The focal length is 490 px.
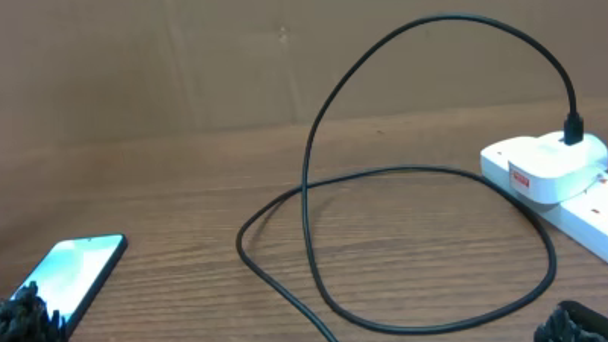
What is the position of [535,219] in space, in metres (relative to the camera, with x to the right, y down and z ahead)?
(0.181, 0.038, 0.384)

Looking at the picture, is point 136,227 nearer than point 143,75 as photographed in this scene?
Yes

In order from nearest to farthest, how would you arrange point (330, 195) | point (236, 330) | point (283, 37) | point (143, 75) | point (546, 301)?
1. point (546, 301)
2. point (236, 330)
3. point (330, 195)
4. point (283, 37)
5. point (143, 75)

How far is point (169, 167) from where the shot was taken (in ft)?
1.993

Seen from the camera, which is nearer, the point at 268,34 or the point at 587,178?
the point at 587,178

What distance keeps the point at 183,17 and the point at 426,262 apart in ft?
1.428

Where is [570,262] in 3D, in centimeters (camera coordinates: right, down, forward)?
(18.6, 6.3, 34.4)

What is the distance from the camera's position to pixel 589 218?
344 millimetres

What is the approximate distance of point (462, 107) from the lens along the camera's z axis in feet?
1.958

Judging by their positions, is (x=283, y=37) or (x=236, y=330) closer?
(x=236, y=330)

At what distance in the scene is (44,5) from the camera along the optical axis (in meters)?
0.648

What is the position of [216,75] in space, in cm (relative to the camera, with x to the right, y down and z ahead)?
(-11.5, -12.7, 64.8)

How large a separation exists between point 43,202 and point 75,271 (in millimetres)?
195

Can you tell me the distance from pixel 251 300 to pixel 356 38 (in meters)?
0.346

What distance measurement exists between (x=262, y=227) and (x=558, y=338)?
0.372 m

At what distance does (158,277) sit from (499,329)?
0.268 meters

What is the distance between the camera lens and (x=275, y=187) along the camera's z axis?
51.6cm

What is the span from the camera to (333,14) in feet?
1.894

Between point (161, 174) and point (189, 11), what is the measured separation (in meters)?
0.207

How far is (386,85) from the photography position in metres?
0.606

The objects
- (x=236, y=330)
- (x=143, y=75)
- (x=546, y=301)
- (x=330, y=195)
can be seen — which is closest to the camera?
(x=546, y=301)

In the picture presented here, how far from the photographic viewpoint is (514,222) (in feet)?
1.292

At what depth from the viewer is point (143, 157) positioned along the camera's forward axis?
0.652 meters
